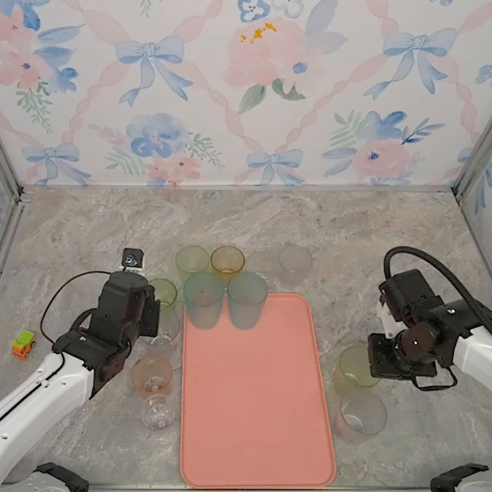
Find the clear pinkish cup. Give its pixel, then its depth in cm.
(361, 416), 85.4 cm
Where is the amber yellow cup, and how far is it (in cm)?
(234, 258), 103.7 cm
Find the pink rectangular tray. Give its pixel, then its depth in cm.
(252, 414), 86.0 cm
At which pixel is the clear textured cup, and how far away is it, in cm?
(297, 259), 100.9 cm
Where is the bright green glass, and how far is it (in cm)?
(165, 289), 96.5 cm
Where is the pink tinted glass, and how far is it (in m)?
(152, 376), 0.907 m
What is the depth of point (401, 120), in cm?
113.7
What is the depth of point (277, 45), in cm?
98.4
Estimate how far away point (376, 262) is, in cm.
110.1
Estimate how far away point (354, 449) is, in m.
0.832
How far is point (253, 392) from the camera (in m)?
0.884
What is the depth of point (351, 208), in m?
1.215
